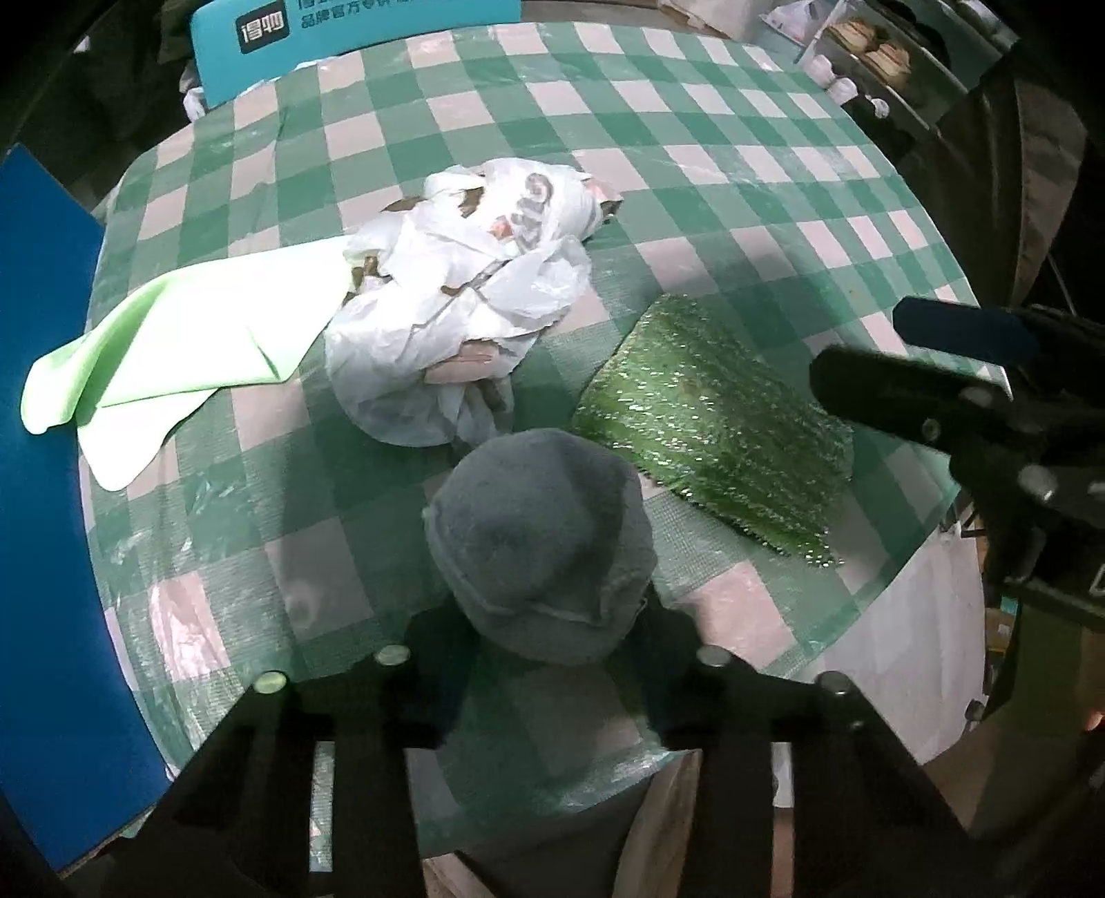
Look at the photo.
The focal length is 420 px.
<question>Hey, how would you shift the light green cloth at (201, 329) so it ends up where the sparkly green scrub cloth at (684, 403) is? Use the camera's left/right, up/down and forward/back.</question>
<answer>Right 18.4 centimeters, down 3.3 centimeters, forward 2.2 centimeters</answer>
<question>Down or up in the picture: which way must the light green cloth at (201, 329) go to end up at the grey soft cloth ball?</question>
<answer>Down</answer>
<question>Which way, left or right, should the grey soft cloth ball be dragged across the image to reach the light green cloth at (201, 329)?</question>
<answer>Left</answer>
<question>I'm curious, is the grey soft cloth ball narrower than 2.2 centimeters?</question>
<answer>No</answer>
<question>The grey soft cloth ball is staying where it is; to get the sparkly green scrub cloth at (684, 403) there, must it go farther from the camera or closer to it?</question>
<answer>Closer</answer>
